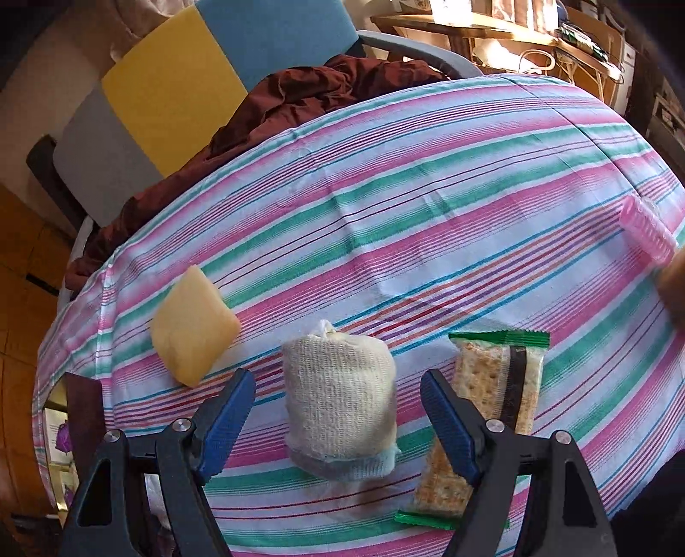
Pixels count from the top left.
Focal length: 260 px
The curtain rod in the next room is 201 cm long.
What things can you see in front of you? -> I can see a pale yellow block, a cream knitted bundle, a clear packet of crackers with green ends, a pink plastic object, an open box, a striped tablecloth and a chair with a dark red cloth on it.
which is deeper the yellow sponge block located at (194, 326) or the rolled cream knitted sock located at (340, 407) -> the yellow sponge block
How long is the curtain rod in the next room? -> The curtain rod in the next room is 201 cm long.
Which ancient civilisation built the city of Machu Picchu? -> Machu Picchu was built by the Inca civilisation.
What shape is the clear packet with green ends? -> A long rectangle
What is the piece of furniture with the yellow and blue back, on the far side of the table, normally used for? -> Sitting on
